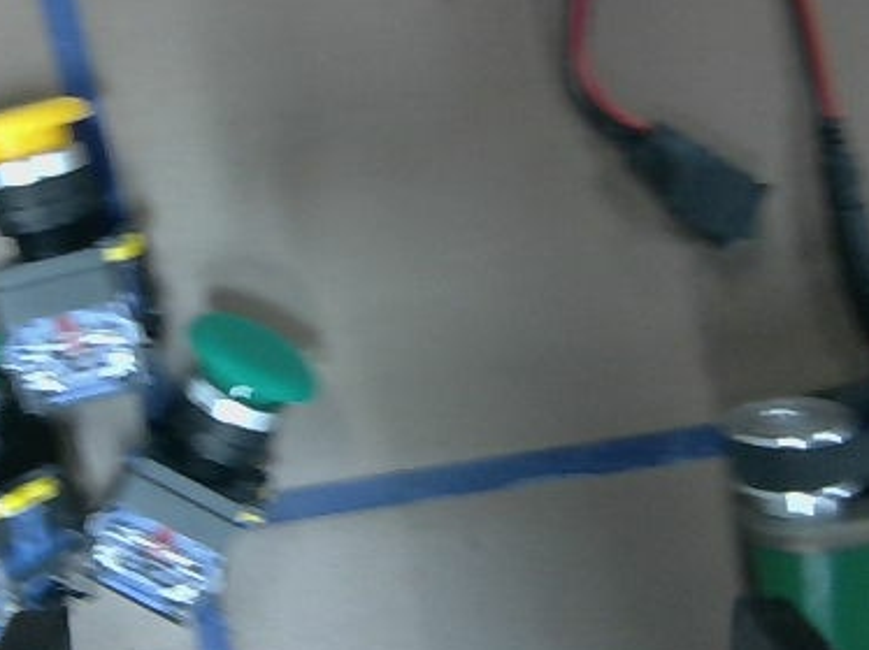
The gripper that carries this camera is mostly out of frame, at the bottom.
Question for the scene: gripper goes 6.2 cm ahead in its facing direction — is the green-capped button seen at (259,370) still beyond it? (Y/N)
Y

